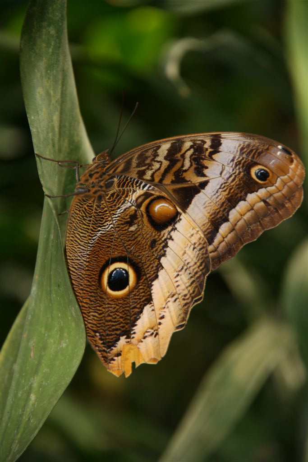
Q1. Okay, and how long is the owl butterfly at (169,232)?
(a) 39.5 centimetres
(b) 8.2 centimetres
(c) 18.0 centimetres
(d) 86.5 centimetres
A1. (b)

